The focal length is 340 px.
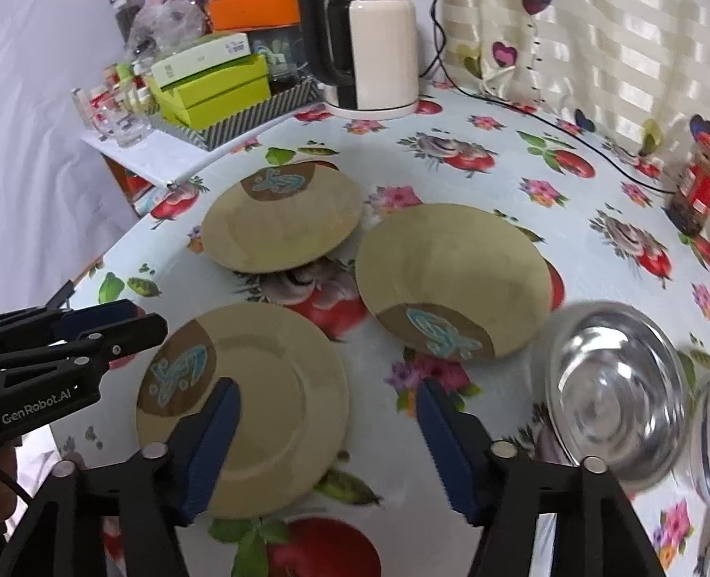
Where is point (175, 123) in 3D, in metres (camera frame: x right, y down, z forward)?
(-0.301, -0.287, 0.465)

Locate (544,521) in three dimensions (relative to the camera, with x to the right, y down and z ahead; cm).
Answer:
(11.8, 13.7, 14.1)

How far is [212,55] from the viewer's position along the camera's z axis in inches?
14.36

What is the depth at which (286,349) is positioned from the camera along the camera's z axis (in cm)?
21.7

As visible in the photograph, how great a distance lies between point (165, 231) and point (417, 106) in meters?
0.397

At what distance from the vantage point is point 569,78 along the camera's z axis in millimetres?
365

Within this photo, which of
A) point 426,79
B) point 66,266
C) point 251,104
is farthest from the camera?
point 66,266

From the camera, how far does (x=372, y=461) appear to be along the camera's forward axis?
17.7cm

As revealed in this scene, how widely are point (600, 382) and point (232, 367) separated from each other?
0.871ft

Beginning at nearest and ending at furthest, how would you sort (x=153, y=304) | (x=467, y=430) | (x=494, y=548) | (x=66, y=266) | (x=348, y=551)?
(x=494, y=548) < (x=467, y=430) < (x=348, y=551) < (x=153, y=304) < (x=66, y=266)

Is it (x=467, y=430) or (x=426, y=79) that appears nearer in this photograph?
(x=467, y=430)

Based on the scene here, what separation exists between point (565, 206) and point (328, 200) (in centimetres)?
25.3

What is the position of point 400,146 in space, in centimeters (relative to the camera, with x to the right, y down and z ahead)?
(5.8, -17.2, 37.9)

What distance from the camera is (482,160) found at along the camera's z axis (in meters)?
0.358

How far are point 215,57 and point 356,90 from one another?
0.213m

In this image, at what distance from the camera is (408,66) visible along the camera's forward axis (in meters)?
0.388

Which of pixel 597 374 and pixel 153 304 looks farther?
pixel 153 304

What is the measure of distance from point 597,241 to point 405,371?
0.243 meters

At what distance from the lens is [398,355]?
21.8 cm

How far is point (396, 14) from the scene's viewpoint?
0.320 meters

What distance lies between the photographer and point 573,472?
66mm

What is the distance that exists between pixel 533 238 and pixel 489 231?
0.168 ft
